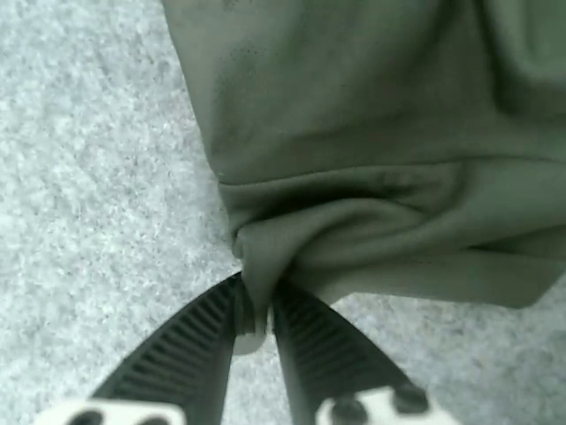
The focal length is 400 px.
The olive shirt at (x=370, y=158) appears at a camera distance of 12.0 cm.
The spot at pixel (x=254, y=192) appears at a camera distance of 12.1 cm.
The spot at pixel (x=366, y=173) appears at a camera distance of 12.0 cm.
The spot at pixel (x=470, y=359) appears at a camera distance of 13.8 cm.
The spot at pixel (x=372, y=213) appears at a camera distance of 12.0 cm.
